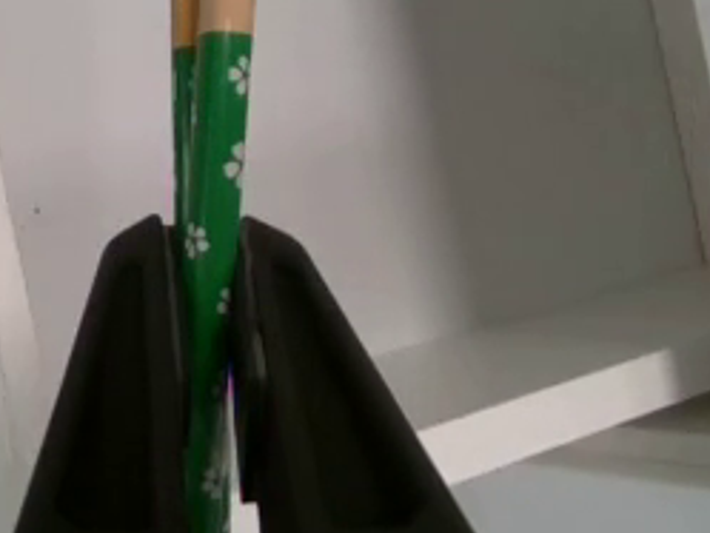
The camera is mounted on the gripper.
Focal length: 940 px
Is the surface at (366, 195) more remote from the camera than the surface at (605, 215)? no
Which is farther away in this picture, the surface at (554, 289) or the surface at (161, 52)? the surface at (554, 289)
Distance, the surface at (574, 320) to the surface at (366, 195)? 9.9 centimetres
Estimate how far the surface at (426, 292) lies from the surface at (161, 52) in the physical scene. 15.3 centimetres
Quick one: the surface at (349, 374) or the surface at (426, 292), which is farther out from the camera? the surface at (426, 292)
